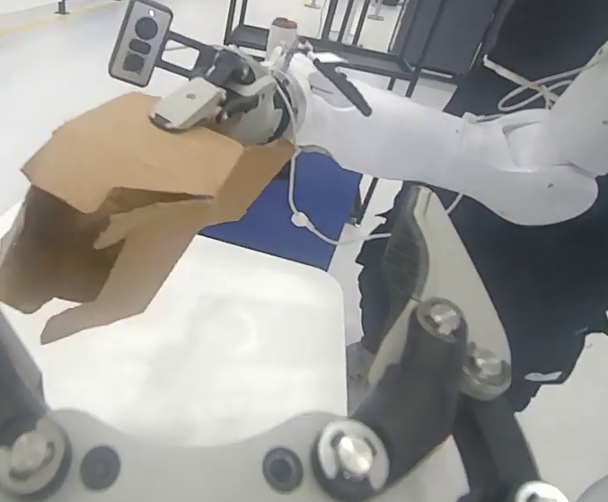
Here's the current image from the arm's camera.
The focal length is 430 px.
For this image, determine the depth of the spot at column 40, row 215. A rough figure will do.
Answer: 0.16 m.
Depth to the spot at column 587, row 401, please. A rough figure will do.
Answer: 1.74 m.
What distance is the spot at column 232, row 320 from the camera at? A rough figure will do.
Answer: 0.64 m.
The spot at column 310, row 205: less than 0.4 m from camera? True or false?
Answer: False.
